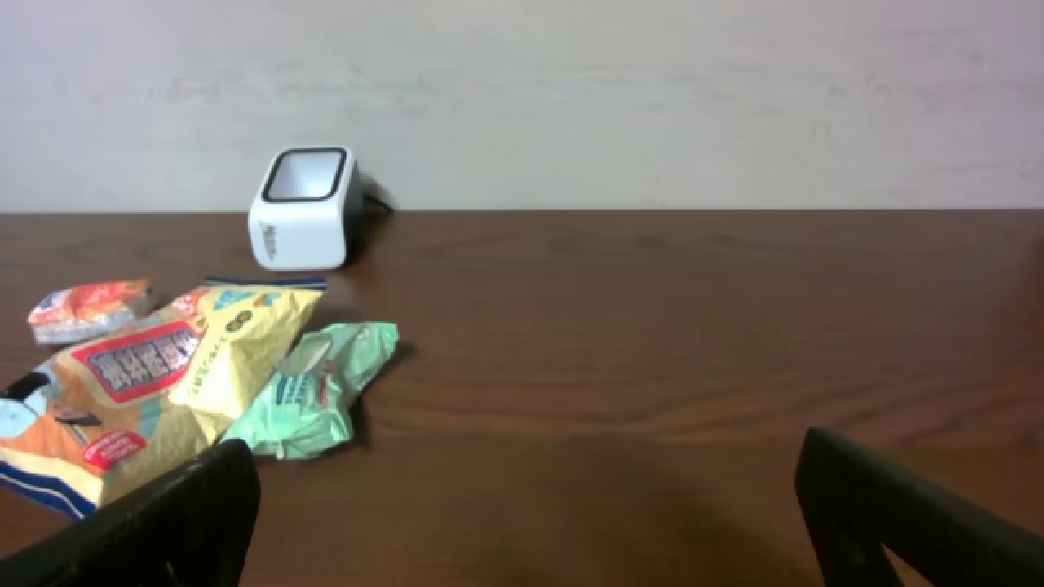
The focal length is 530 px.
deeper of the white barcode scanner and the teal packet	The white barcode scanner.
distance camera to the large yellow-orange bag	12.1 inches.
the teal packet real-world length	4.0 inches.
